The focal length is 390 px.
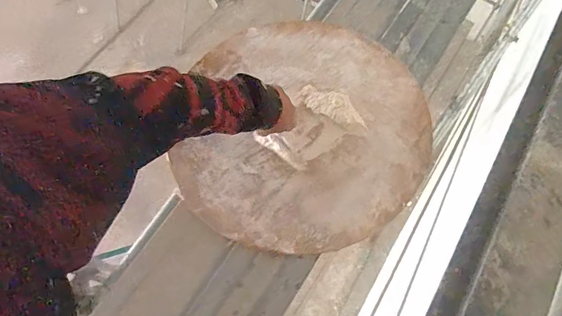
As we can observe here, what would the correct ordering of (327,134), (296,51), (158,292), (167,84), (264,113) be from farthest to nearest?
(296,51)
(327,134)
(158,292)
(264,113)
(167,84)

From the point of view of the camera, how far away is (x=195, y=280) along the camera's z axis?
78.2 centimetres

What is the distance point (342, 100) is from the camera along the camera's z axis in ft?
2.840

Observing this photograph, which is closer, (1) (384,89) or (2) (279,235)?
(2) (279,235)

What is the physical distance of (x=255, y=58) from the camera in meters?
1.020

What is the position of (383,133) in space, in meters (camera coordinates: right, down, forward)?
(0.231, -0.056, 0.878)

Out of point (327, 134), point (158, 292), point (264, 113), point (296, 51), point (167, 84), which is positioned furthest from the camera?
point (296, 51)

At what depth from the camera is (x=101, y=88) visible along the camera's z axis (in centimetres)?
36.5

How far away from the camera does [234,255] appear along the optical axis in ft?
2.581

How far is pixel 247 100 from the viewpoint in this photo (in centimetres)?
55.8

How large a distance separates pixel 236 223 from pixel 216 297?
14.9cm

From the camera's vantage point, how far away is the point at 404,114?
2.952 ft

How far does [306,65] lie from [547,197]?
665 millimetres

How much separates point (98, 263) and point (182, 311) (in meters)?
0.274

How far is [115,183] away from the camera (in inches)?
14.85

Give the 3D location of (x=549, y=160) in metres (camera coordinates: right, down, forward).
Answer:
(0.669, 0.006, 0.964)

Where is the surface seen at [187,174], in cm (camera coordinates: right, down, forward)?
(-20.5, 3.5, 85.0)

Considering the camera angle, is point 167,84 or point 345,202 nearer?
point 167,84

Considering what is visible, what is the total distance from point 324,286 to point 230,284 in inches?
82.71

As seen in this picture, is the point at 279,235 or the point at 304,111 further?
the point at 304,111

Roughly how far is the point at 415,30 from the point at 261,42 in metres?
0.416

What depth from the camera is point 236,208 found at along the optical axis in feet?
2.648

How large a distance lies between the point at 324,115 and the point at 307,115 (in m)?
0.041
